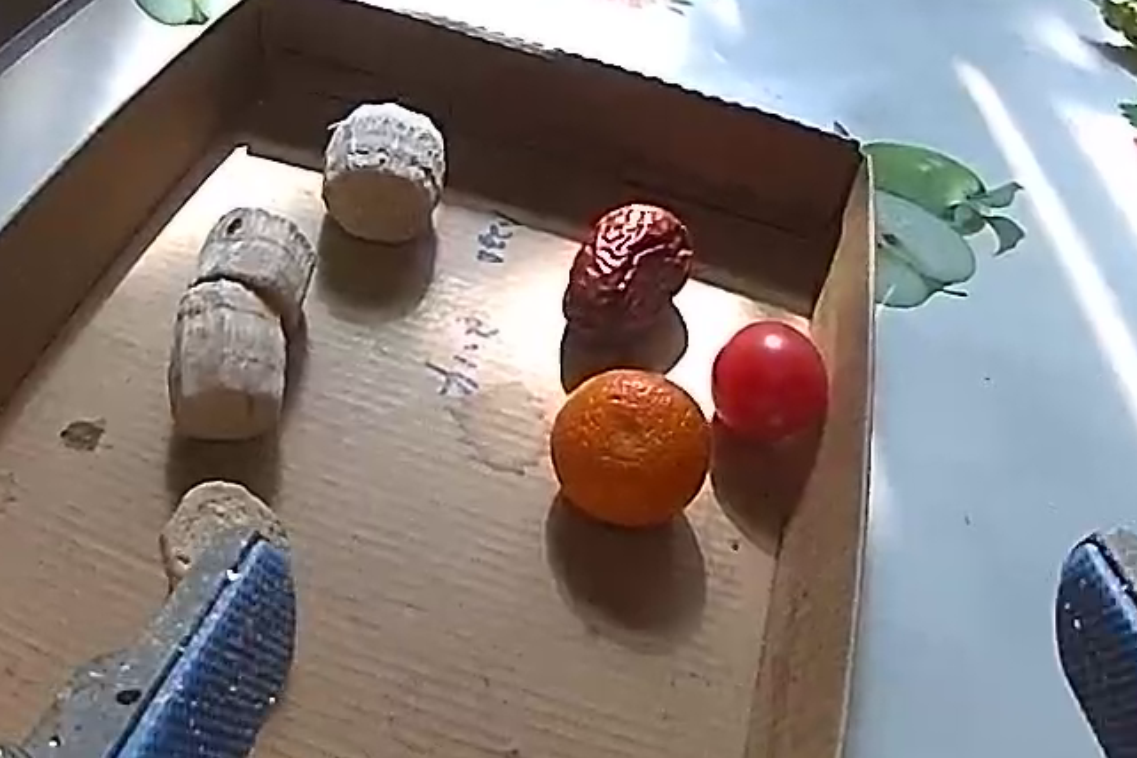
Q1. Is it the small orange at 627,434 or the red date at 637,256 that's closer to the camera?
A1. The small orange

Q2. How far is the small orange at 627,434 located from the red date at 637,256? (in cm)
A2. Roughly 6.4 centimetres

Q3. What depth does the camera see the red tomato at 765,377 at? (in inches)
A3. Roughly 10.6 inches

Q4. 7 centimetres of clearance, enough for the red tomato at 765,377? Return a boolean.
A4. True

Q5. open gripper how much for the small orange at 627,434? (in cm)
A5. Roughly 3.5 centimetres

